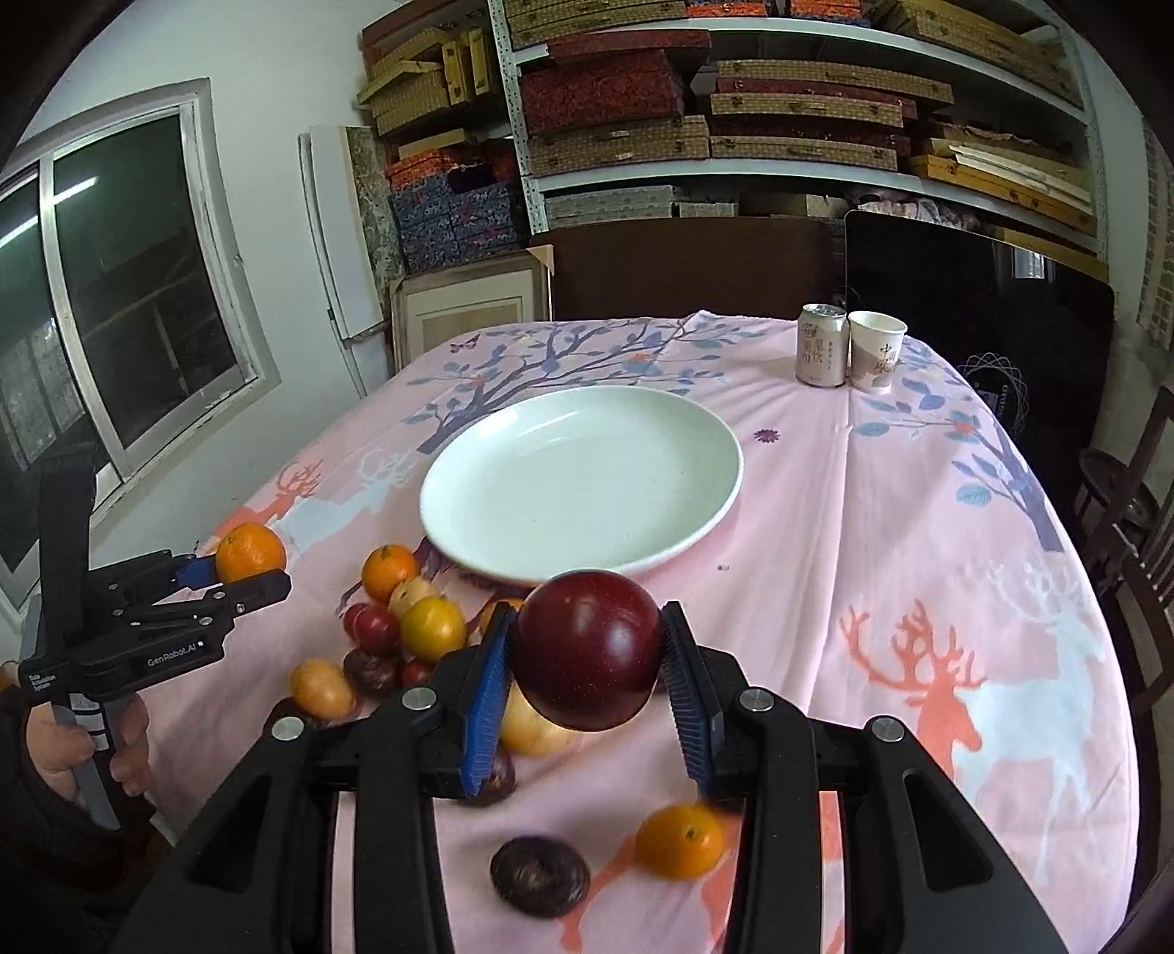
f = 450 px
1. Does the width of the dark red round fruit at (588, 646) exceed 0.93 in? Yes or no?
yes
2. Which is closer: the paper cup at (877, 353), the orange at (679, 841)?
the orange
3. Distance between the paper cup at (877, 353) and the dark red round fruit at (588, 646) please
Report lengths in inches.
roughly 19.4 in
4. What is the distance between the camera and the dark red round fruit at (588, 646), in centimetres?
roughly 9.9 cm
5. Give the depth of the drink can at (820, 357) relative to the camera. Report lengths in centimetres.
roughly 45.4 cm
